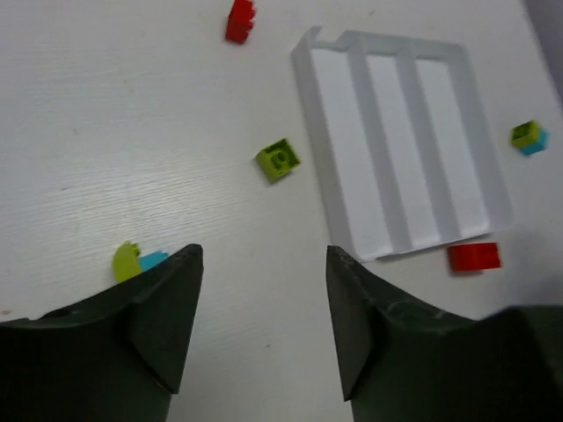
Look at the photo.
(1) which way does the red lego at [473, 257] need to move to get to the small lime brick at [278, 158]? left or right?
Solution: left
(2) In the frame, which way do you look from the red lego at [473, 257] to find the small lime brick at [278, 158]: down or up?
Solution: up
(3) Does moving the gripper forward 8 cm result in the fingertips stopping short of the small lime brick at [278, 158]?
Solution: Yes
